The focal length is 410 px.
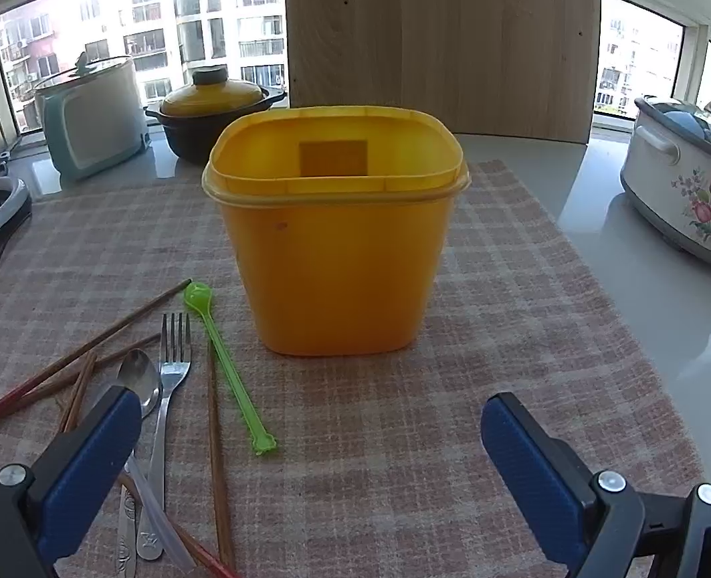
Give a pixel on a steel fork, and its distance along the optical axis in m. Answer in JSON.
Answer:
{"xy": [169, 382], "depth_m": 0.261}

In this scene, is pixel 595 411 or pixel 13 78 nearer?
pixel 595 411

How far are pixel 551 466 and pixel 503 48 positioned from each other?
0.67 metres

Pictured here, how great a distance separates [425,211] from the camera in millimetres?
203

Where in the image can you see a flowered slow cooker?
[706,190]

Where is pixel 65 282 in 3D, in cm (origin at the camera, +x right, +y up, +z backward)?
(-28.1, 0.3, -33.0)

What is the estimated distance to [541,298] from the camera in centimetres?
34.0

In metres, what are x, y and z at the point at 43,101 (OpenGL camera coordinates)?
(-0.429, 0.261, -0.405)

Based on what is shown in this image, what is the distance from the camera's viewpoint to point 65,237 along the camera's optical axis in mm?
384

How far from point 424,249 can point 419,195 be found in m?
0.04

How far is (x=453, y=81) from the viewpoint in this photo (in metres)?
0.58

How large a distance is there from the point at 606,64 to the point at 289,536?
1004mm

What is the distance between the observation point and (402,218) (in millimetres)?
203

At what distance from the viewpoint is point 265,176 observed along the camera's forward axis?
0.28 metres

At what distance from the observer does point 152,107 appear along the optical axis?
1.653 ft

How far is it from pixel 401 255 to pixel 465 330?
0.12 metres

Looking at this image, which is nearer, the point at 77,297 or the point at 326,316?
the point at 326,316

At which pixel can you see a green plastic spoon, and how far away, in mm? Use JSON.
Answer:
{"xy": [228, 361], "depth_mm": 278}

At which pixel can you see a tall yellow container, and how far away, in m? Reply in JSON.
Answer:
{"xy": [335, 234], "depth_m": 0.206}

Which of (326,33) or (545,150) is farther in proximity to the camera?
(545,150)

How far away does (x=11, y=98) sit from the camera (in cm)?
55.6
